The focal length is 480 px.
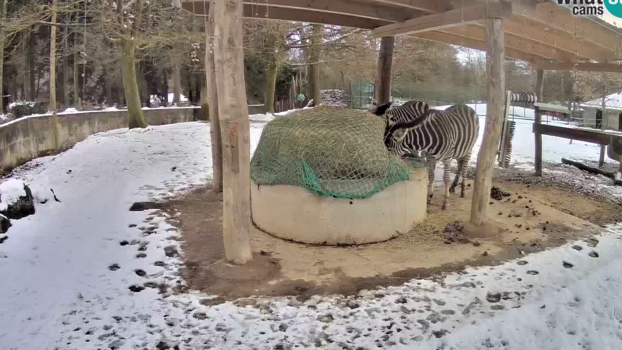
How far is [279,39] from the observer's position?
60.2 ft

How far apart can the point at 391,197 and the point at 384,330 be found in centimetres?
257

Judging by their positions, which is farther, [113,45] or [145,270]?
[113,45]

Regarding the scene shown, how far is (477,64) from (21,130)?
1592 cm

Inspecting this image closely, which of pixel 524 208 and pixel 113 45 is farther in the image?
pixel 113 45

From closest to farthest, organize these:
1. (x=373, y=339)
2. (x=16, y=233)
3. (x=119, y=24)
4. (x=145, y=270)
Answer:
(x=373, y=339) → (x=145, y=270) → (x=16, y=233) → (x=119, y=24)

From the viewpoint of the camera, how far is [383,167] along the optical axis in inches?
247

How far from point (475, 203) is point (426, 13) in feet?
11.2

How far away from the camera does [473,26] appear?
8.60 meters

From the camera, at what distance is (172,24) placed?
51.9 feet

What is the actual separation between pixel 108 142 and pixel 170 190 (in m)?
5.54

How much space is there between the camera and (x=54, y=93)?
1392 centimetres

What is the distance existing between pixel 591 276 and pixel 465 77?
17192mm

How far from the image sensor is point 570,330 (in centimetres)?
384

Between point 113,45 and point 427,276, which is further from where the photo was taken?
point 113,45

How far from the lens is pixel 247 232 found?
5.19 metres

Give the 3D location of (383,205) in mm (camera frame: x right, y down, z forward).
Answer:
(920, 385, 6133)

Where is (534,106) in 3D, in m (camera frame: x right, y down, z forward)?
(5.07, -1.55, 10.90)

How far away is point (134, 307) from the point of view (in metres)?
4.19

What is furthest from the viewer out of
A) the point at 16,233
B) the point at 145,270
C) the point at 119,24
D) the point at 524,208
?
the point at 119,24

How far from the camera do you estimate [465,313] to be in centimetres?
414

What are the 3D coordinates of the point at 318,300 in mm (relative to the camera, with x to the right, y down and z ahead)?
(67, 1159, 4418)

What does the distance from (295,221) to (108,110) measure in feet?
45.0
